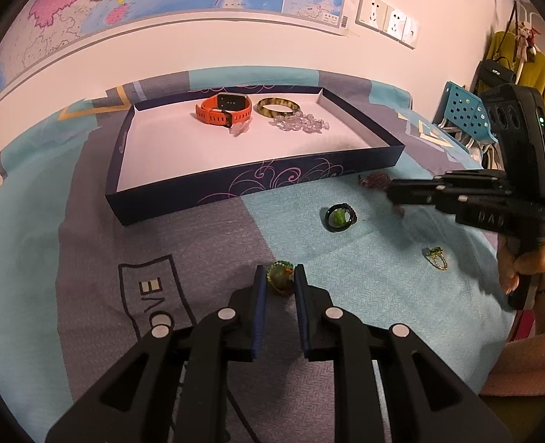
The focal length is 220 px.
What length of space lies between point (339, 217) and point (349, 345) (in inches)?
4.36

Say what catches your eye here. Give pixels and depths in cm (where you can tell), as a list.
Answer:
- blue chair (465,115)
- brown bangle (279,108)
- green stone (339,218): 15.8 cm
- orange watch (224,109)
- navy tray (255,181): 16.6 cm
- green-stone ring (279,279)

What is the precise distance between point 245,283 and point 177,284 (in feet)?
0.139

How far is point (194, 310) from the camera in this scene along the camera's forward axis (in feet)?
0.369

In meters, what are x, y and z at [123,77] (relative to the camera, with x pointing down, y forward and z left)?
(-0.229, 0.233, 0.244)

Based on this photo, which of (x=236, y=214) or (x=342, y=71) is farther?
(x=342, y=71)

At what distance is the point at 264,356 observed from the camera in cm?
10.1

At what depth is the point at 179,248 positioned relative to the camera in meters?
0.136

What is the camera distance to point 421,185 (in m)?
0.147

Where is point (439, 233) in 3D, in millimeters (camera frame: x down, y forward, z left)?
(14, 174, -169)

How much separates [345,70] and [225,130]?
1.196ft

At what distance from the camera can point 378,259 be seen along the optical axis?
149mm

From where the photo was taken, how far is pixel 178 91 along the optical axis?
28.4 centimetres

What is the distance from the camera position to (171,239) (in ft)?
0.459

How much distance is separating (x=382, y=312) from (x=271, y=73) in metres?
0.398

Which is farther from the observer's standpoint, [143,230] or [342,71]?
[342,71]

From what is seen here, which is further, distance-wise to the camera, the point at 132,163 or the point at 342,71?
the point at 342,71

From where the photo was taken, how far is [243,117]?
240 millimetres
